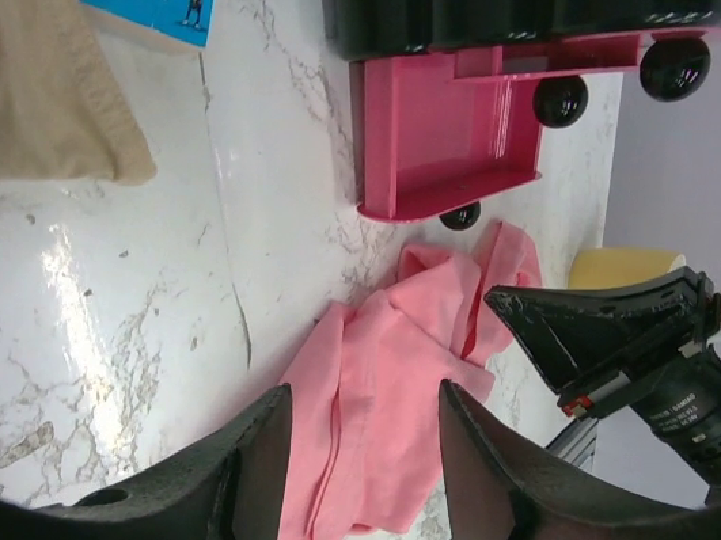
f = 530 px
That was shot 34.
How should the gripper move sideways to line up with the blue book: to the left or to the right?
Left.

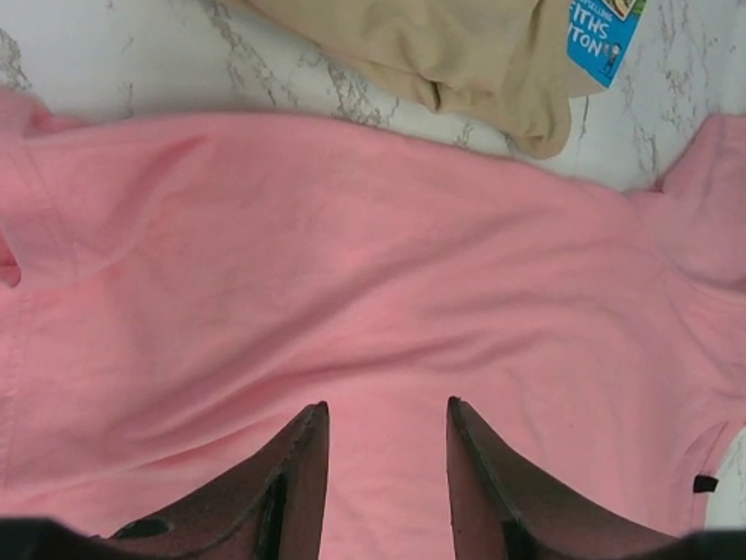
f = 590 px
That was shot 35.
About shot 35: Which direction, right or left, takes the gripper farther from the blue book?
Left.

